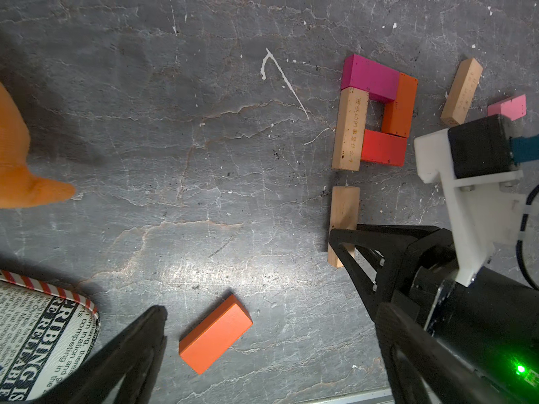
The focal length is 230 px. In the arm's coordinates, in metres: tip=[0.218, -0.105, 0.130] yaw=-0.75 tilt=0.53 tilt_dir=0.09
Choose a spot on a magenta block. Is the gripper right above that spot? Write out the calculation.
Magenta block: at (369, 77)
Going straight down, the gripper lands at: (224, 240)
Gap right in the image ≈ 0.142 m
Gap up in the image ≈ 0.146 m
Image right, in the arm's axes = (cos(yaw), sin(yaw)) = (cos(-0.75), sin(-0.75)) = (0.732, -0.682)
Image up, in the arm's axes = (-sin(yaw), cos(yaw)) = (0.682, 0.732)
Move = gap right * image right + gap up * image up = 0.142 * (0.732, -0.682) + 0.146 * (0.682, 0.732) = (0.204, 0.010) m
Target = tip + move = (0.218, -0.105) + (0.204, 0.010) = (0.422, -0.095) m
Length of the move = sqrt(0.204^2 + 0.010^2) = 0.204 m
Lined up (within 0.02 m)? 0.204 >= 0.02, so no
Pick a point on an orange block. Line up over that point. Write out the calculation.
Orange block: at (401, 104)
Going straight down, the gripper lands at: (224, 240)
Gap right in the image ≈ 0.188 m
Gap up in the image ≈ 0.126 m
Image right, in the arm's axes = (cos(yaw), sin(yaw)) = (cos(-0.75), sin(-0.75)) = (0.732, -0.682)
Image up, in the arm's axes = (-sin(yaw), cos(yaw)) = (0.682, 0.732)
Move = gap right * image right + gap up * image up = 0.188 * (0.732, -0.682) + 0.126 * (0.682, 0.732) = (0.224, -0.036) m
Target = tip + move = (0.218, -0.105) + (0.224, -0.036) = (0.442, -0.141) m
Length of the move = sqrt(0.224^2 + (-0.036)^2) = 0.227 m
Lined up already (within 0.02 m)? 0.227 >= 0.02, so no
